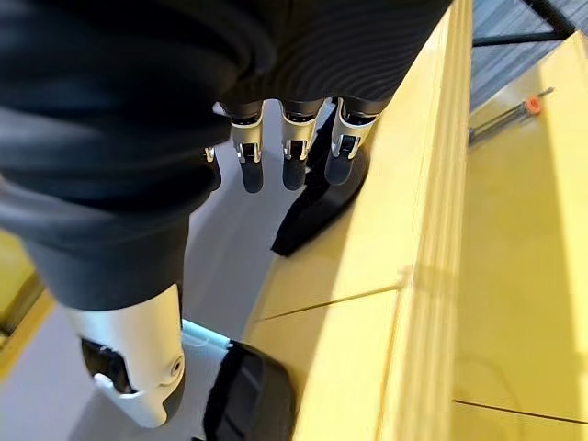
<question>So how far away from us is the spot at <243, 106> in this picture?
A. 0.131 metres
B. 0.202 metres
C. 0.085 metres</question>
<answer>A</answer>
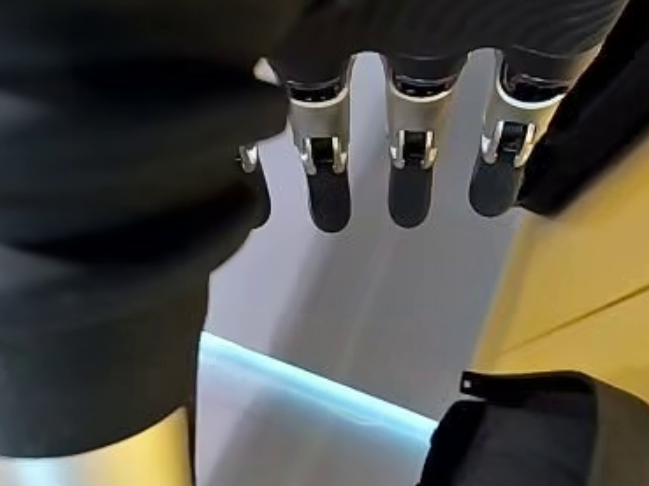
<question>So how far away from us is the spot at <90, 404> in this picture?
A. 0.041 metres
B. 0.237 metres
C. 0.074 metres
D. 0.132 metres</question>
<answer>C</answer>
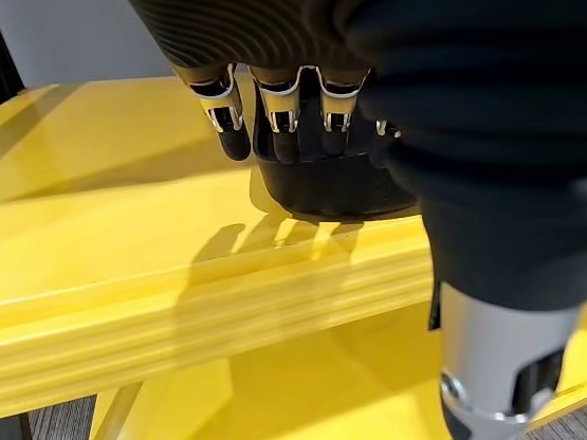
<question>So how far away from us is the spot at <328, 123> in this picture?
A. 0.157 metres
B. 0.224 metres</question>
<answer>A</answer>
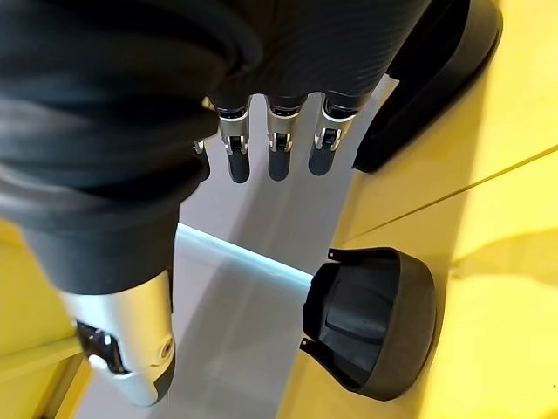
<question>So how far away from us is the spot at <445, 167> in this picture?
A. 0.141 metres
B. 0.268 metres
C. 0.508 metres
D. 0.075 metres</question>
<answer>B</answer>
